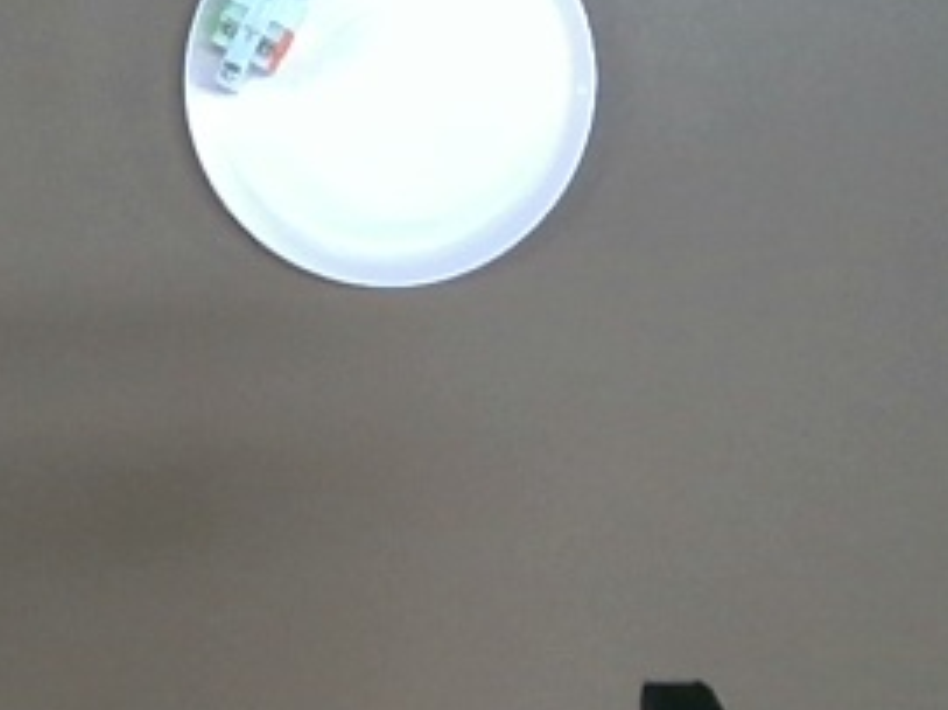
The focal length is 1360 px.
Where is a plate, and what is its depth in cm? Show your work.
Location: (418, 124)
Endpoints: (187, 80), (596, 80)
Size in the image = 596 - 187 = 409 px
True size ≈ 18.4 cm
Distance from the camera = focal length × true size / size in the image = 1360 × 18.4 / 409 = 61.2 cm
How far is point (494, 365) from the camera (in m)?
0.634
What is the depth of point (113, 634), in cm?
64.9
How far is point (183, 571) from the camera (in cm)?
64.6
